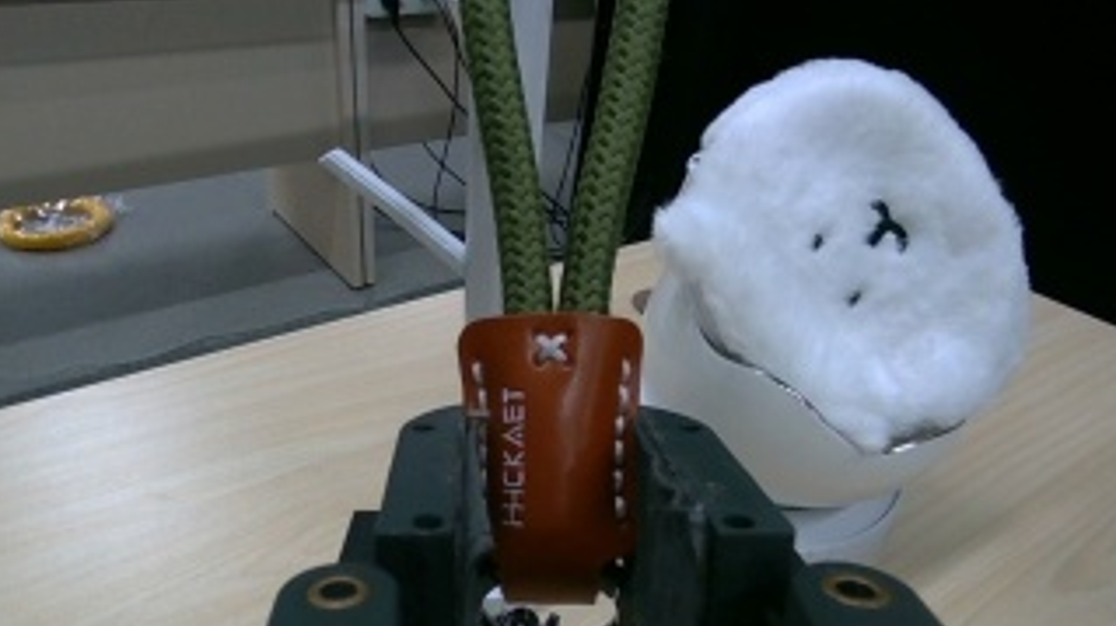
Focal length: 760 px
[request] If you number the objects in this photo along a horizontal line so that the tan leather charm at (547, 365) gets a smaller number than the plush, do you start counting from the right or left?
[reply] Left
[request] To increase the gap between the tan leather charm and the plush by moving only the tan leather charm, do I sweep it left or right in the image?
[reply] Left
